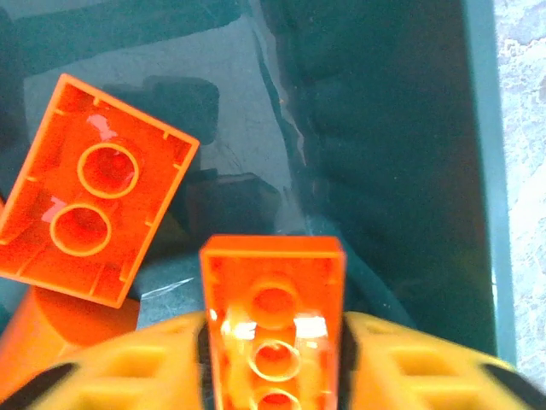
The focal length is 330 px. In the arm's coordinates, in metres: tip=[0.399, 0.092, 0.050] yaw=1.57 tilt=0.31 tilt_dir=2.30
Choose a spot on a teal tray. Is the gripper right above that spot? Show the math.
Teal tray: pixel (401, 154)
Spot straight below the gripper: (277, 327)
Offset right in the picture ≈ 0.025 m
Offset up in the picture ≈ 0.049 m
Picture right, in the arm's axes = (cos(yaw), sin(yaw)) = (cos(1.57), sin(1.57)) = (0.001, 1.000)
Picture up, in the arm's axes = (-sin(yaw), cos(yaw)) = (-1.000, 0.001)
Move = offset right × picture right + offset up × picture up = 0.025 × (0.001, 1.000) + 0.049 × (-1.000, 0.001) = (-0.049, 0.025) m
Goal = tip + move = (0.399, 0.092) + (-0.049, 0.025) = (0.350, 0.117) m
Length of the move = √((-0.049)² + 0.025²) = 0.055 m
Lined up (within 0.02 m)? 0.055 ≥ 0.02, so no
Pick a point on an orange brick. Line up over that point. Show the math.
Orange brick: pixel (273, 277)
Spot straight below the gripper: (277, 327)
Offset right in the picture ≈ -0.003 m
Offset up in the picture ≈ 0.020 m
Picture right, in the arm's axes = (cos(yaw), sin(yaw)) = (cos(1.57), sin(1.57)) = (0.001, 1.000)
Picture up, in the arm's axes = (-sin(yaw), cos(yaw)) = (-1.000, 0.001)
Move = offset right × picture right + offset up × picture up = -0.003 × (0.001, 1.000) + 0.020 × (-1.000, 0.001) = (-0.020, -0.003) m
Goal = tip + move = (0.399, 0.092) + (-0.020, -0.003) = (0.379, 0.089) m
Length of the move = √((-0.020)² + (-0.003)²) = 0.02022 m
Lined up already (within 0.02 m)? 0.02022 ≥ 0.02, so no
